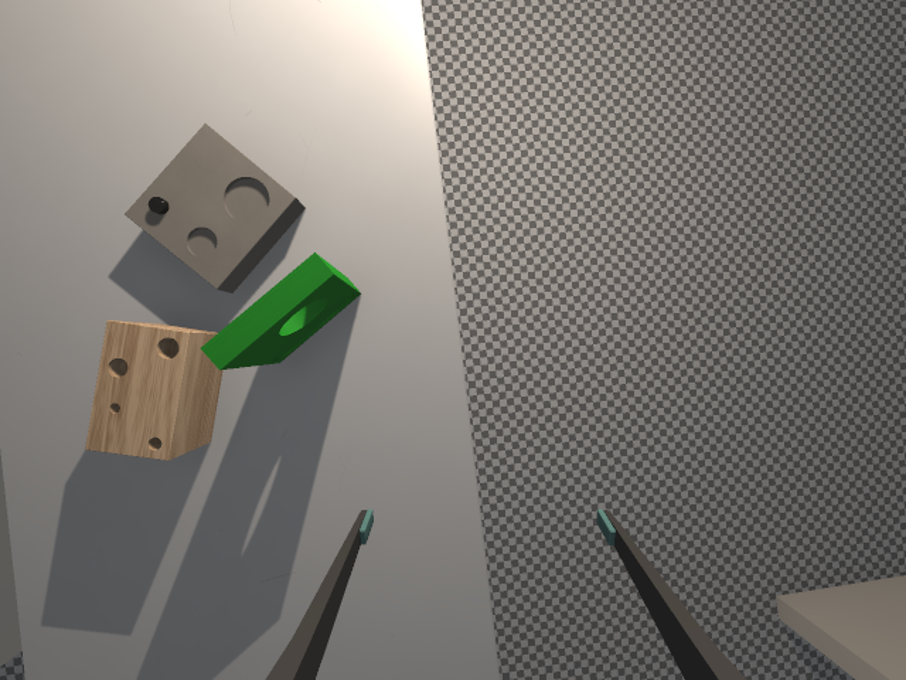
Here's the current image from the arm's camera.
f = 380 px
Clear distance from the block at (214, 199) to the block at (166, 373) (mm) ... 45
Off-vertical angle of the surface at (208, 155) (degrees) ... 90
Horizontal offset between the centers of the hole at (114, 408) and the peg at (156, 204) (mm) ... 198
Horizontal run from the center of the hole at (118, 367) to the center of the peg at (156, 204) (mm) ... 161
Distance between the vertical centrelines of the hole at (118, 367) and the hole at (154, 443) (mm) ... 77
